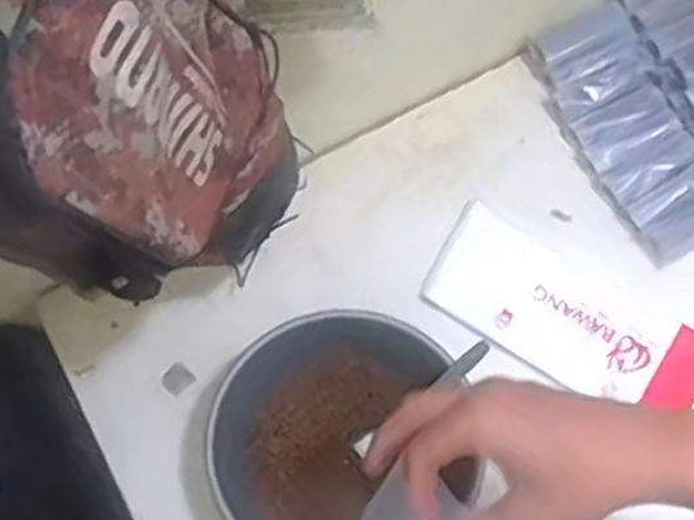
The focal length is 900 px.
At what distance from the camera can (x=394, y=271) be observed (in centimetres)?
80.0

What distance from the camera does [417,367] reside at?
0.715 meters

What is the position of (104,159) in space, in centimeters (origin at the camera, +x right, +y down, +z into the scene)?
(-10.6, -4.4, 39.7)

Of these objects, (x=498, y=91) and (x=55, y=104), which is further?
(x=498, y=91)

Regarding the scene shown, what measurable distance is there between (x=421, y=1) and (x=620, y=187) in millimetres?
251

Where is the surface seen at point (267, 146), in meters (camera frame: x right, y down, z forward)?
(-0.054, -0.077, 0.612)

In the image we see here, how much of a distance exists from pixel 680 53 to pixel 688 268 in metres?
0.205

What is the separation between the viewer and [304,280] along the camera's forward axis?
0.801 metres

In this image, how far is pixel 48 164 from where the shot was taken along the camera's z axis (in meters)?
0.366

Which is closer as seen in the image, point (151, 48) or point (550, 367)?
point (151, 48)

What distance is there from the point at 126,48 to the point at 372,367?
0.398 m

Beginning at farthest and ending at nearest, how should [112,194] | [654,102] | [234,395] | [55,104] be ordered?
1. [654,102]
2. [234,395]
3. [112,194]
4. [55,104]

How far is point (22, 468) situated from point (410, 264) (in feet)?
1.223

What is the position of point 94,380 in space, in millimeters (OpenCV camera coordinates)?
(-214, 102, 767)

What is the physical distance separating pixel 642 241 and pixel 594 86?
0.518ft

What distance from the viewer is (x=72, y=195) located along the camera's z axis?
0.383 meters

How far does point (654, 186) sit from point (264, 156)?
1.273 ft

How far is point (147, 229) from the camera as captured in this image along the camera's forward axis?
44.0 centimetres

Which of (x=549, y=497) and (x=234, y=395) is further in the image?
(x=234, y=395)

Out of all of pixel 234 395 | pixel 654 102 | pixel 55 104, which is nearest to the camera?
pixel 55 104

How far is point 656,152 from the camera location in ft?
2.676

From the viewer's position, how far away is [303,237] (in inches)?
32.28

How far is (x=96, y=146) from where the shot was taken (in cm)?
39.0
